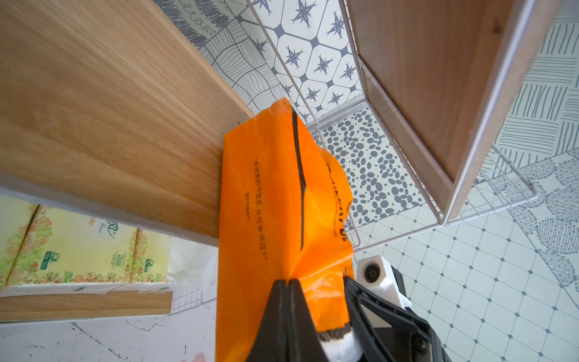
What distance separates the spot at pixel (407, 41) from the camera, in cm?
12.6 cm
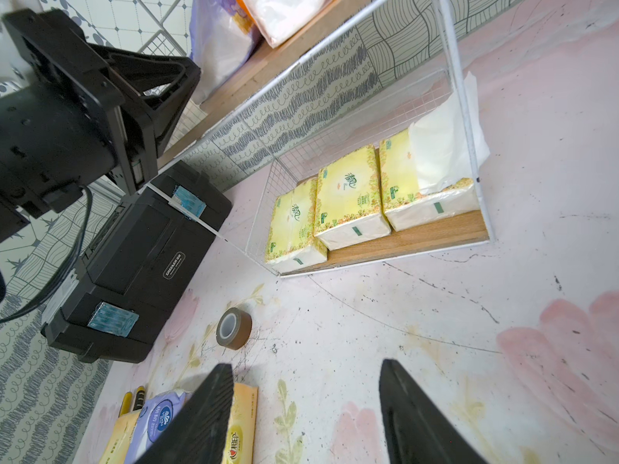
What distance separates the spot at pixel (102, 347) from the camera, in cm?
48.9 cm
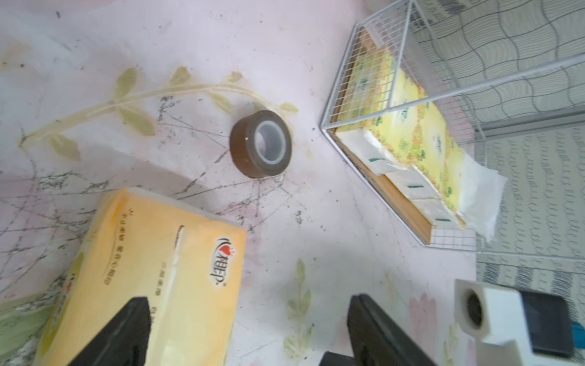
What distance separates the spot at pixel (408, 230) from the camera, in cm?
48.3 cm
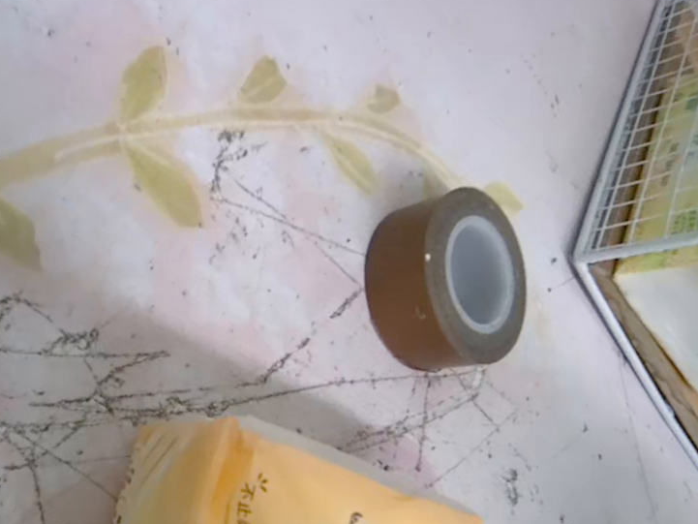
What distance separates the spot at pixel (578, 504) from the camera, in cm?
31.3 cm
